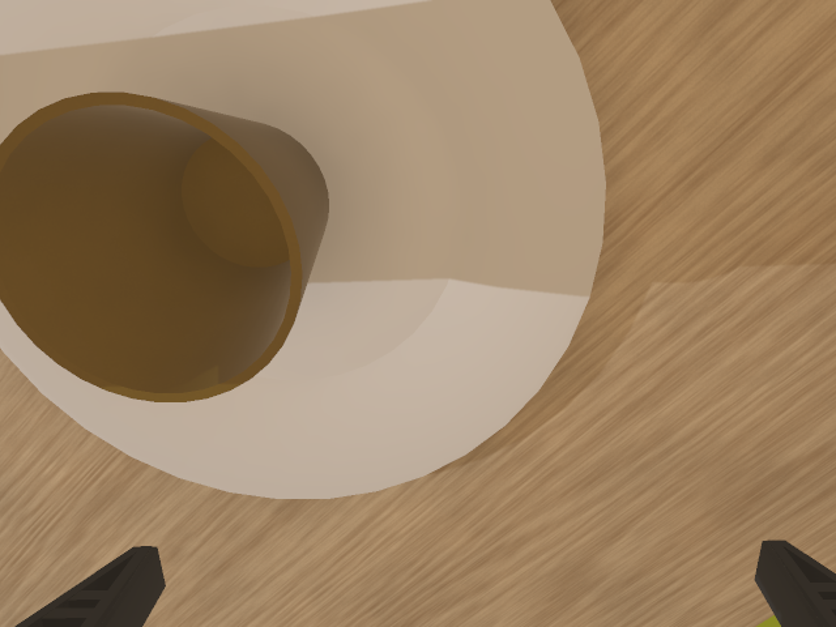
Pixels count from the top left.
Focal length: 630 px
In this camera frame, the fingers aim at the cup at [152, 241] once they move up.
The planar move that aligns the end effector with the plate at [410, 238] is 0.020 meters left and 0.018 meters up.
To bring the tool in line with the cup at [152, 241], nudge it left.
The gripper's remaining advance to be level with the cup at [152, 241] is 0.135 meters.
